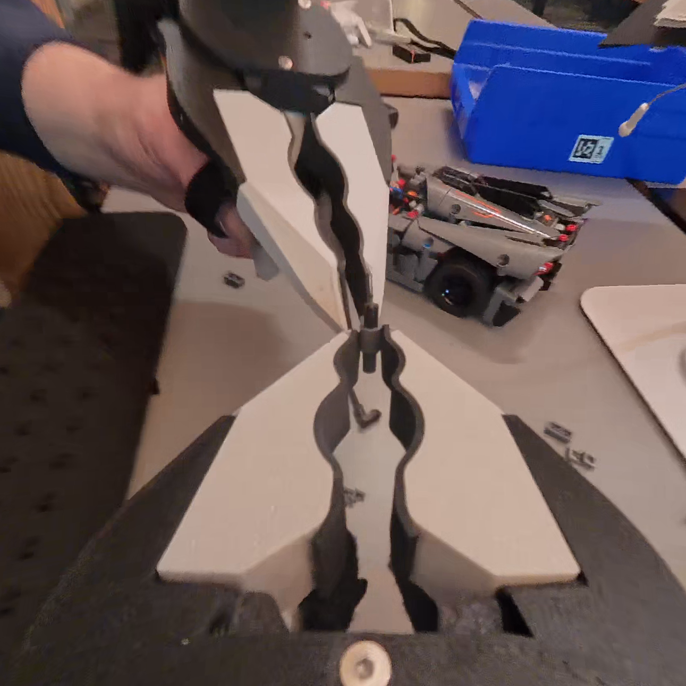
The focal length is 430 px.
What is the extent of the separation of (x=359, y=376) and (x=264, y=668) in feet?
0.800

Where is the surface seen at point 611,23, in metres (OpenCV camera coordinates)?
(1.720, -1.988, 2.771)

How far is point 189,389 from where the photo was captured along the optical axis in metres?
0.278

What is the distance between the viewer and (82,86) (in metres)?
0.258

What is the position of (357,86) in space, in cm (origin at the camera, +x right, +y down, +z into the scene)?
(0.8, -11.4, 20.4)

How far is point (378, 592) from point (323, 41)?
0.252 meters

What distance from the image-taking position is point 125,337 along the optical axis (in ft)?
0.925

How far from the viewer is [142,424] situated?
0.257m

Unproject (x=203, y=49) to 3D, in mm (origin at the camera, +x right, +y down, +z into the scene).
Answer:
(-52, -109, 177)

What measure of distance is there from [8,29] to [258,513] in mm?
337

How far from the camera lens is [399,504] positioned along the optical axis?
0.241ft

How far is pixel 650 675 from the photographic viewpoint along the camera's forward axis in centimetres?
4.7

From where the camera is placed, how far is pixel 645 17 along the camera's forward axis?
1.186 ft

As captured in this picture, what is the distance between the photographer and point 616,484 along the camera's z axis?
0.235 meters

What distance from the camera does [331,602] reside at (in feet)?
0.621
